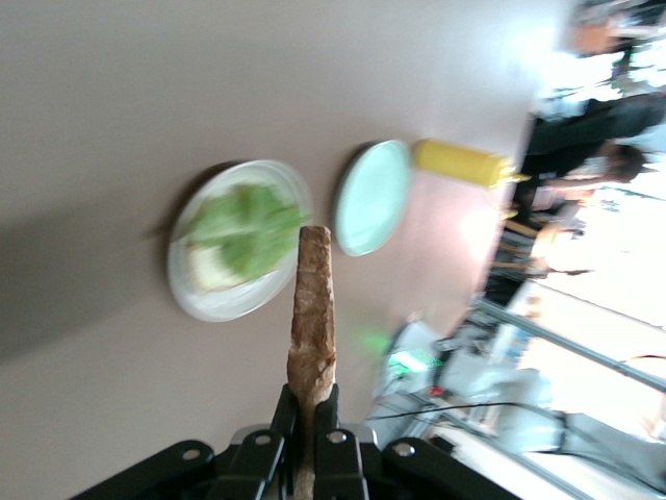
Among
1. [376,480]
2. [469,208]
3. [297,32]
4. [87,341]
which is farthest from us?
[469,208]

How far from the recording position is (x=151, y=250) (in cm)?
41.3

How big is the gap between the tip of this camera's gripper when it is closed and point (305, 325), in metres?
0.034

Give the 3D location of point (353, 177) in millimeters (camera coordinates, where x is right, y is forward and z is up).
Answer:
(28, 655, 125)

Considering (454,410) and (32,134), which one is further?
(454,410)

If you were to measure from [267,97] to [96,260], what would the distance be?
25.5 cm

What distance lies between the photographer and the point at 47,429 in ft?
1.280

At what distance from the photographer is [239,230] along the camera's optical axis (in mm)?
478

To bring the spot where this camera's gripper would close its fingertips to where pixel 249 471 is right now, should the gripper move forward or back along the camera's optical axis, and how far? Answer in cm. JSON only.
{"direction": "back", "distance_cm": 6.4}

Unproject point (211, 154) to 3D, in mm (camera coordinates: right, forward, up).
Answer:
(-134, 432, 107)

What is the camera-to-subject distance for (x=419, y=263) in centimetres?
107.6

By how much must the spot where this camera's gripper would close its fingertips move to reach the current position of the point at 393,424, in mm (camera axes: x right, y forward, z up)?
(173, 969, -417)

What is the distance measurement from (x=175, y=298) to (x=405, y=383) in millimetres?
816

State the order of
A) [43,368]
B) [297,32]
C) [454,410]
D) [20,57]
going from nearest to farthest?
1. [20,57]
2. [43,368]
3. [297,32]
4. [454,410]

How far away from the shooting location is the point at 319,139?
56.6 cm

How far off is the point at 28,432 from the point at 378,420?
0.939 meters

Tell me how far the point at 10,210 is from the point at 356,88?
0.451 meters

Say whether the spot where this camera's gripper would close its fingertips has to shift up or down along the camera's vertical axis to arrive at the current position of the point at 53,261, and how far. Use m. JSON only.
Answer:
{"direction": "up", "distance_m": 0.056}

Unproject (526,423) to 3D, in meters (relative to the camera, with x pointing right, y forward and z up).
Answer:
(0.431, 0.909, -0.384)

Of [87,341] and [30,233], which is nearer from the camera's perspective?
[30,233]

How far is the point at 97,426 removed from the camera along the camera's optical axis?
0.434m

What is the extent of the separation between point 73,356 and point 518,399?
3.075 feet

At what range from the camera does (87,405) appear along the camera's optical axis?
41.6cm

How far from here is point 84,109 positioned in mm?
322

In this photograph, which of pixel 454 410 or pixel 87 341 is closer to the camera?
pixel 87 341

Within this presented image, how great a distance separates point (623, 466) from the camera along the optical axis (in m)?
0.831

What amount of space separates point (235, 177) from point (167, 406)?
0.992 feet
